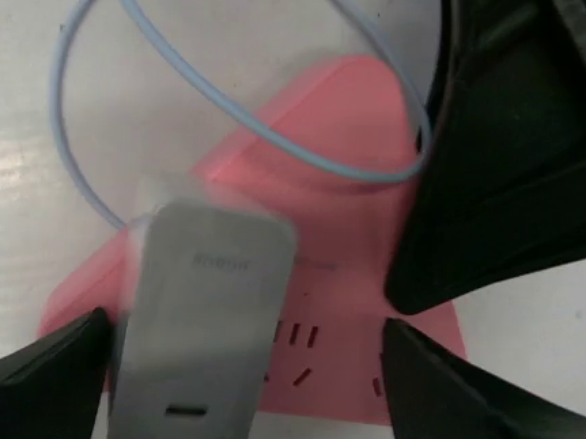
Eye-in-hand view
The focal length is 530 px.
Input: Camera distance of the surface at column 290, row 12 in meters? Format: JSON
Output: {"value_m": 0.202}
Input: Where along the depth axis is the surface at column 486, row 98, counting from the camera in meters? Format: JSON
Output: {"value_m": 0.138}
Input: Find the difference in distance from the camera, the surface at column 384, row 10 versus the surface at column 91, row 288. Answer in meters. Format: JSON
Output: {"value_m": 0.076}
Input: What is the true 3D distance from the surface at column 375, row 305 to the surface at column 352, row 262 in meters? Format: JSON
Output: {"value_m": 0.017}
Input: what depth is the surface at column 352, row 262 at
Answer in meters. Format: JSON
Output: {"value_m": 0.167}
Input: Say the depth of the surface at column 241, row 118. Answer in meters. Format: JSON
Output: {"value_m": 0.170}
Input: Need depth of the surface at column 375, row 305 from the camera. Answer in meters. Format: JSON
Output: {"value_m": 0.172}
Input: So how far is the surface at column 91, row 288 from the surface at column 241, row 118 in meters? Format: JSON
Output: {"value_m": 0.070}
